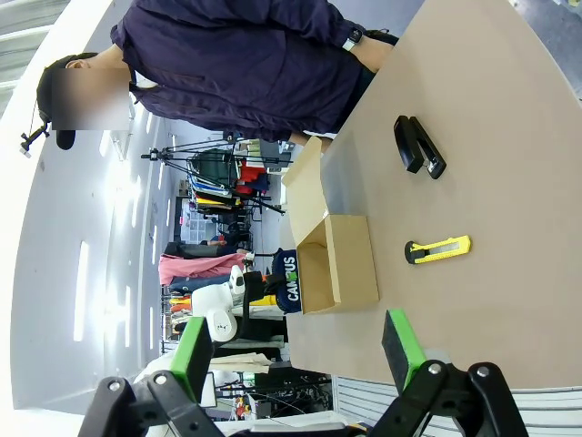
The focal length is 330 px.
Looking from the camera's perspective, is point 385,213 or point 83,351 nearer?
point 385,213

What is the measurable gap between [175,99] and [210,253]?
1835 millimetres

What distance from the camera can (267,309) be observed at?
7.135 feet

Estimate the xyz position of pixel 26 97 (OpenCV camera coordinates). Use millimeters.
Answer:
(-2096, -997, 1854)

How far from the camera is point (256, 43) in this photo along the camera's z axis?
65.6cm

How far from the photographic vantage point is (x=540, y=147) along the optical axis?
280 mm

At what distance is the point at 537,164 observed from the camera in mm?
286

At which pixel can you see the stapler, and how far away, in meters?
(418, 146), 0.446 meters

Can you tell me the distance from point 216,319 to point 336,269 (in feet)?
1.624

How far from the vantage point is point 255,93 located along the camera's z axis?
74.0cm

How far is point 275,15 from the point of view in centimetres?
61.9

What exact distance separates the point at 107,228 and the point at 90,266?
2.968ft

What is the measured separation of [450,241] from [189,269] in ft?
7.059

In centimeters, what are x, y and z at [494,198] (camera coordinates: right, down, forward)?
(25.0, -3.1, 35.4)

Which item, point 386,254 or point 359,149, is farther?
point 359,149

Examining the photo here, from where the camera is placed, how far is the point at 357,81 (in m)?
0.789

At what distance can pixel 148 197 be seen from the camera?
6.089m
